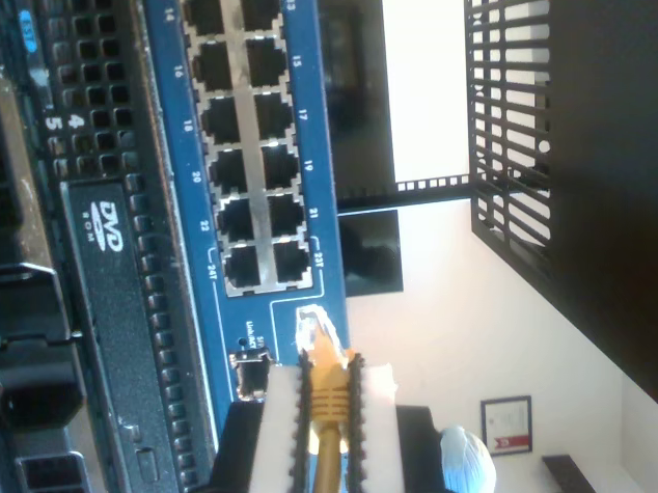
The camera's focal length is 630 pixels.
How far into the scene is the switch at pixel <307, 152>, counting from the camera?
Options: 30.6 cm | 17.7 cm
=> 17.7 cm
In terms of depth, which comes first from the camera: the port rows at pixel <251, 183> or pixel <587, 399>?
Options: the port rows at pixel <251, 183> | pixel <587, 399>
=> the port rows at pixel <251, 183>
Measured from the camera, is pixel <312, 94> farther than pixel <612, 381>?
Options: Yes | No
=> No
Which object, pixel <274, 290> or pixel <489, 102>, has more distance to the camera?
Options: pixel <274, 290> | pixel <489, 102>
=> pixel <489, 102>
